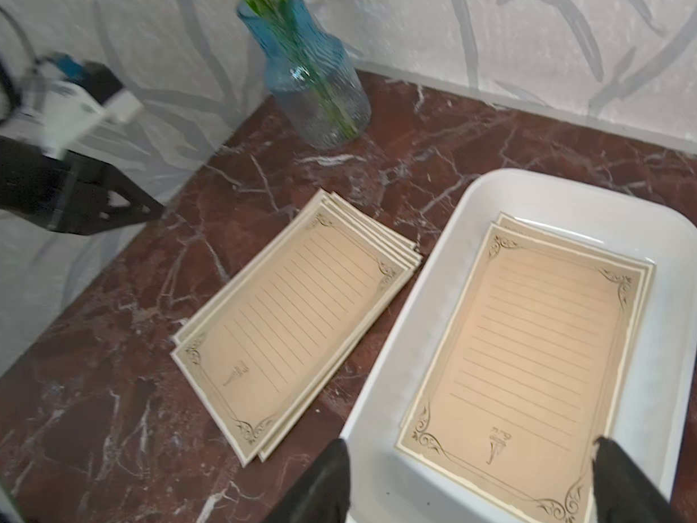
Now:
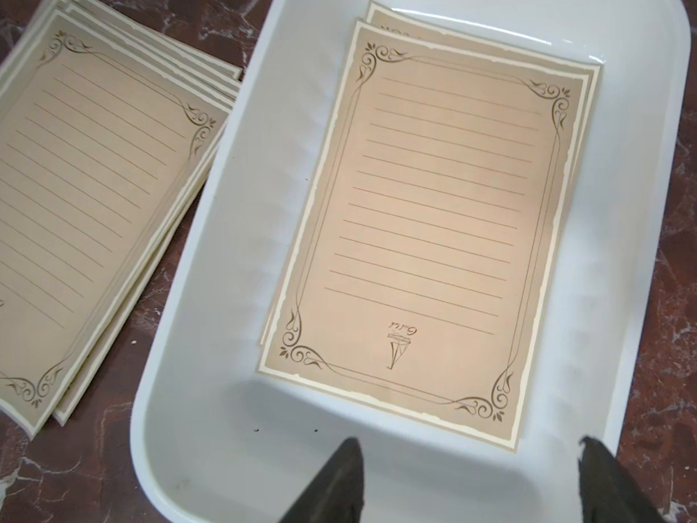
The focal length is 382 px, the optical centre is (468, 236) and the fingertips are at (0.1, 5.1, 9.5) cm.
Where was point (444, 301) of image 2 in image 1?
[533, 417]
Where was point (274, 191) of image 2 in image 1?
[429, 322]
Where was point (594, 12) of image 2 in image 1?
[646, 233]
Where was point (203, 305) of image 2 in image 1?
[381, 387]
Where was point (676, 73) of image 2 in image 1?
out of view
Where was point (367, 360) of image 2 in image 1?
[472, 453]
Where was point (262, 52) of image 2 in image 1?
[442, 242]
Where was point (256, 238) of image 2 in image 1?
[413, 352]
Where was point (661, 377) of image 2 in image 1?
out of view
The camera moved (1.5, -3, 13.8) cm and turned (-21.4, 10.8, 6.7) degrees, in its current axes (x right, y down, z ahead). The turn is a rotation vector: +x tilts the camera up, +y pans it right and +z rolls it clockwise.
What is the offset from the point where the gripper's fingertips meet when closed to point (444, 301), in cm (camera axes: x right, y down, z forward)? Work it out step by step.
Match in image 1: (533, 417)
Lens distortion: small, but non-square pixels can throw off triangulation
Depth ~ 27.1 cm
Right of the camera ~ -1.7 cm
Down from the camera ~ 4.3 cm
Offset = (right, down, depth) - fingertips = (-1.7, 4.3, 27.1) - (0.1, 5.1, 9.5) = (-1.8, -0.8, 17.6) cm
Would the fingertips close on that exact spot? no
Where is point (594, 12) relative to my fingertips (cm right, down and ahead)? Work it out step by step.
Match in image 1: (646, 233)
Lens distortion: small, but non-square pixels can throw off triangulation
Depth ~ 25.4 cm
Right of the camera ~ 8.4 cm
Down from the camera ~ -14.0 cm
Offset = (right, down, depth) - fingertips = (8.4, -14.0, 25.4) - (0.1, 5.1, 9.5) = (8.3, -19.1, 15.9) cm
Would the fingertips close on that exact spot? no
